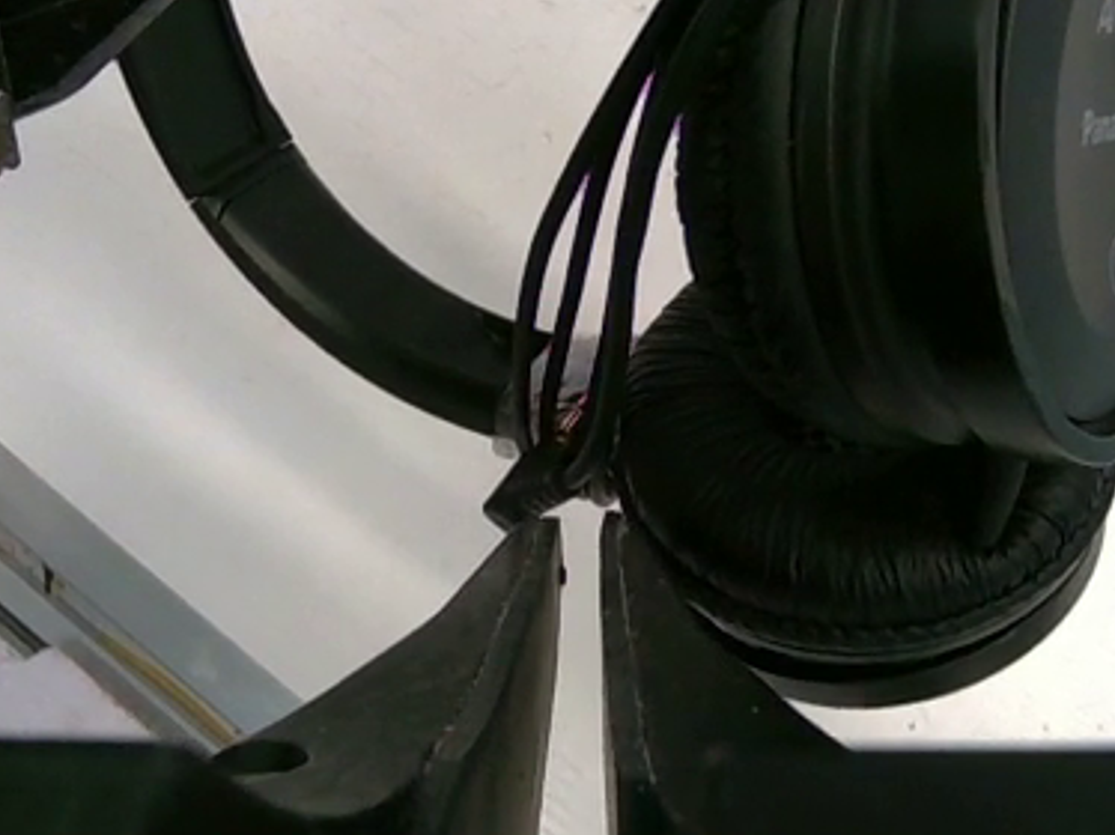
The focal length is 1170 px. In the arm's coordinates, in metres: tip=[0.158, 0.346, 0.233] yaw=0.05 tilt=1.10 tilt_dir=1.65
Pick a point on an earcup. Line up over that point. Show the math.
Earcup: at (821, 550)
Where the gripper would land: (578, 550)
Error right in the picture ~ 0.031 m
Error up in the picture ~ 0.000 m
Picture right, in the arm's axes = (cos(yaw), sin(yaw)) = (cos(0.05), sin(0.05)) = (0.999, 0.050)
Picture up, in the arm's axes = (-sin(yaw), cos(yaw)) = (-0.050, 0.999)
Move = error right * picture right + error up * picture up = 0.031 * (0.999, 0.050) + 0.000 * (-0.050, 0.999) = (0.031, 0.002) m
Target = tip + move = (0.158, 0.346) + (0.031, 0.002) = (0.189, 0.348) m
Length of the move = sqrt(0.031**2 + 0.002**2) = 0.031 m
Lined up before the move (within 0.02 m)? 0.031 >= 0.02, so no
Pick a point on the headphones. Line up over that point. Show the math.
Headphones: at (928, 58)
Where the gripper would land: (578, 550)
Error right in the picture ~ 0.036 m
Error up in the picture ~ 0.042 m
Picture right, in the arm's axes = (cos(yaw), sin(yaw)) = (cos(0.05), sin(0.05)) = (0.999, 0.050)
Picture up, in the arm's axes = (-sin(yaw), cos(yaw)) = (-0.050, 0.999)
Move = error right * picture right + error up * picture up = 0.036 * (0.999, 0.050) + 0.042 * (-0.050, 0.999) = (0.034, 0.044) m
Target = tip + move = (0.158, 0.346) + (0.034, 0.044) = (0.192, 0.390) m
Length of the move = sqrt(0.034**2 + 0.044**2) = 0.056 m
Lined up before the move (within 0.02 m)? 0.056 >= 0.02, so no
